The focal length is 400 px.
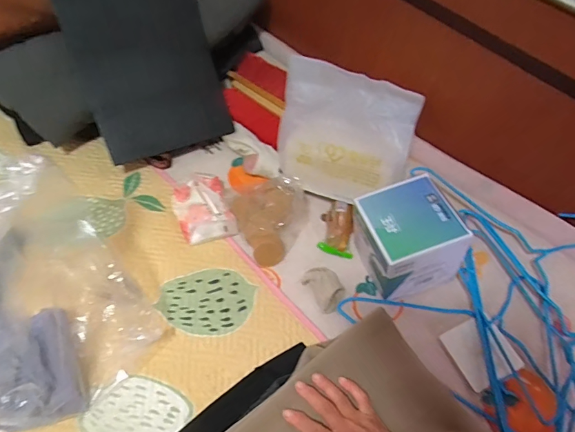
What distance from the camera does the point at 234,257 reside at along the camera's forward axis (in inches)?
27.20

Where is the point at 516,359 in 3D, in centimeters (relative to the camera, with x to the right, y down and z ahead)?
(33.8, 21.2, 58.3)

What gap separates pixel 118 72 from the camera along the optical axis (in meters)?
0.726

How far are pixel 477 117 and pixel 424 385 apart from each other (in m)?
0.557

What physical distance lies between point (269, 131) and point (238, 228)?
9.25 inches

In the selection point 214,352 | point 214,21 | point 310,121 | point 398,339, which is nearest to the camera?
point 398,339

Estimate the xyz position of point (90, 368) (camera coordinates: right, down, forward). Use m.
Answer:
(-0.277, 0.214, 0.555)

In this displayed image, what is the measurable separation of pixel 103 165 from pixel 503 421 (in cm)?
79.9

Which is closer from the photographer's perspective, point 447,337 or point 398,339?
point 398,339

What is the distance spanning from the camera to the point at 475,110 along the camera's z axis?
0.798 meters

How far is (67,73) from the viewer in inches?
28.42

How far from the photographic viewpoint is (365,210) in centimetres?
59.3

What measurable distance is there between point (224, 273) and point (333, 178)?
253 millimetres

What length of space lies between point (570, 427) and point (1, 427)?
756mm

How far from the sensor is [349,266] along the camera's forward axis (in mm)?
698

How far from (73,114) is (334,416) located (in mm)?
681

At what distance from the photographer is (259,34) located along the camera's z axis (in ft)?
3.175

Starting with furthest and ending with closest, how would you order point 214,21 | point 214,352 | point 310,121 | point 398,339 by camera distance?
point 214,21
point 310,121
point 214,352
point 398,339

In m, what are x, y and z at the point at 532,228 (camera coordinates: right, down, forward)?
(0.424, 0.022, 0.683)

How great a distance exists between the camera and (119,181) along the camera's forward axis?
765 mm

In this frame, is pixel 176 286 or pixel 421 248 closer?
pixel 421 248

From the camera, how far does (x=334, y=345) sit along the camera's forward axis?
0.520 m

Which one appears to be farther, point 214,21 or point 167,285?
point 214,21
